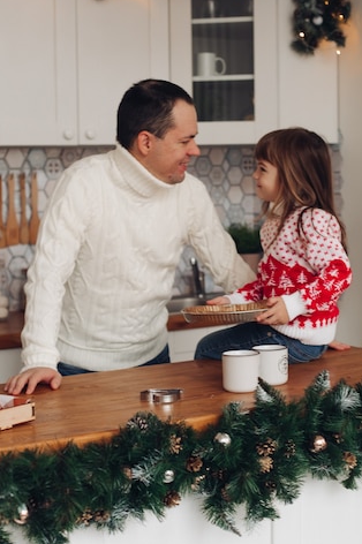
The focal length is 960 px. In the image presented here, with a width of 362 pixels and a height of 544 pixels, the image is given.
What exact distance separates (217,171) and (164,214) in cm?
154

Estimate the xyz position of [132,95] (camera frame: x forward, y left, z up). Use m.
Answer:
(2.68, 0.14, 0.49)

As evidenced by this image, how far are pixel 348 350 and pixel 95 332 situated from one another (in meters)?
0.73

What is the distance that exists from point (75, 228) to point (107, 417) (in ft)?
2.86

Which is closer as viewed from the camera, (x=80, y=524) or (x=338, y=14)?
(x=80, y=524)

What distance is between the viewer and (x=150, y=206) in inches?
109

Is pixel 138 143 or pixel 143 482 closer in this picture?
pixel 143 482

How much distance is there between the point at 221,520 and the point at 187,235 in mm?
1282

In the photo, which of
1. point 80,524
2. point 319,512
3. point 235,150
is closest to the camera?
point 80,524

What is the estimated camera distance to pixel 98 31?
3617mm

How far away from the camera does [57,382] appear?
214 cm

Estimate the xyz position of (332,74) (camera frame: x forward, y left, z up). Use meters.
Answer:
(3.88, -0.61, 0.80)

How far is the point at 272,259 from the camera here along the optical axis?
8.53 ft

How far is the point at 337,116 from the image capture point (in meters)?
3.92

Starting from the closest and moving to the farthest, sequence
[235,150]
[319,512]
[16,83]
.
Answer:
[319,512], [16,83], [235,150]

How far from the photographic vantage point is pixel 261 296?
2681 mm

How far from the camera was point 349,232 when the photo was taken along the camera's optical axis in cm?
391

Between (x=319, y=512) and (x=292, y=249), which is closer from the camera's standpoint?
(x=319, y=512)

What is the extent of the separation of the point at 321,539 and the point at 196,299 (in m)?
2.16

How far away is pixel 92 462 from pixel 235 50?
2.50 meters

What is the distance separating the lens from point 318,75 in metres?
3.87

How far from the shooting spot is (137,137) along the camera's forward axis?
105 inches

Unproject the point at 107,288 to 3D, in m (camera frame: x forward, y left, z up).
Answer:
(2.77, 0.21, -0.05)
